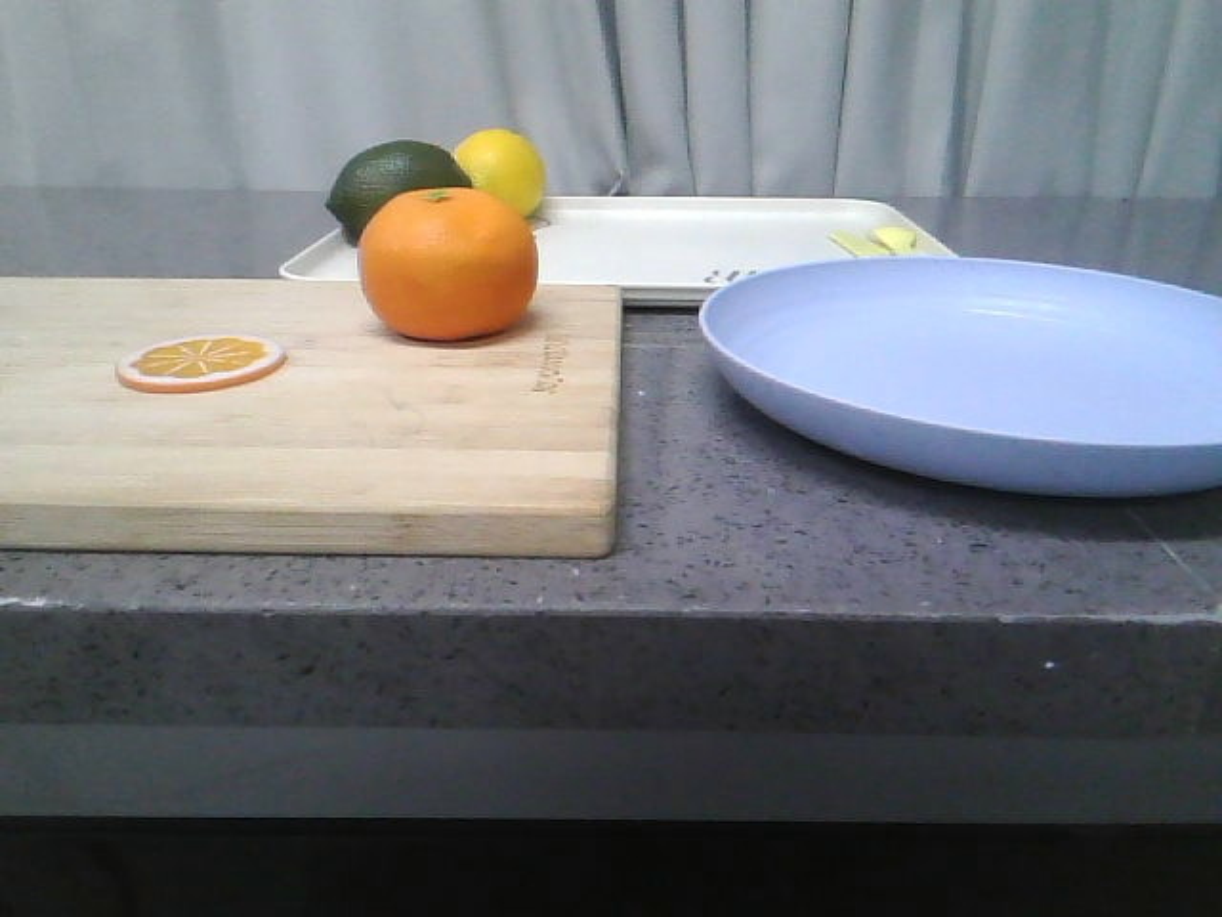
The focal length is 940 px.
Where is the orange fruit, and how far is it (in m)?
(440, 264), 0.362 m
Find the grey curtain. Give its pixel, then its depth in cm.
(615, 98), 80.1 cm
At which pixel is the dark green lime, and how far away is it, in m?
(379, 174), 0.584 m
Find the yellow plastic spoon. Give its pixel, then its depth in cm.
(896, 239), 60.1 cm
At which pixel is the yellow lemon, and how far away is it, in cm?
(499, 163), 63.8 cm
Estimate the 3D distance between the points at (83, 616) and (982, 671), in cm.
23.7
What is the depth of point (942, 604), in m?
0.244
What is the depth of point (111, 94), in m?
0.801
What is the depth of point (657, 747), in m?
0.285
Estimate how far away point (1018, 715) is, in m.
0.254
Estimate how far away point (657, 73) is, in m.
0.783
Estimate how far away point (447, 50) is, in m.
0.782
